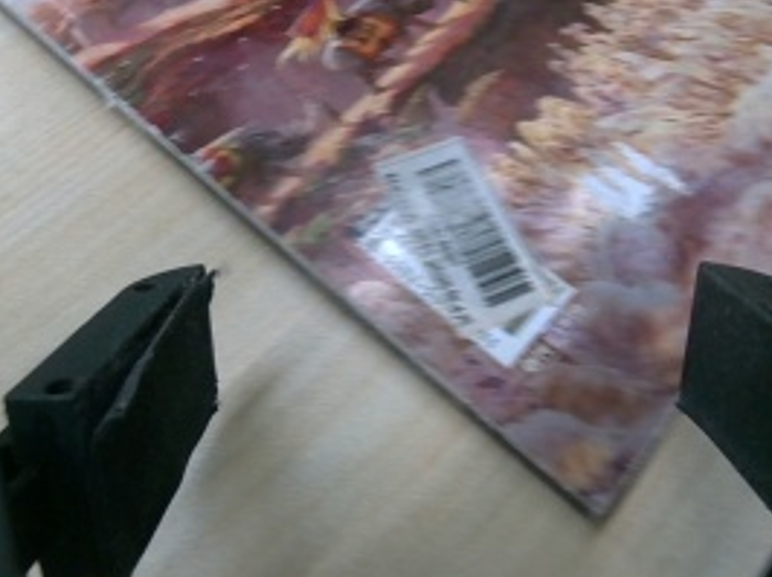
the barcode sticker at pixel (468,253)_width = 1.9 cm.
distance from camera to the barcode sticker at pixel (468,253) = 11.6 cm.
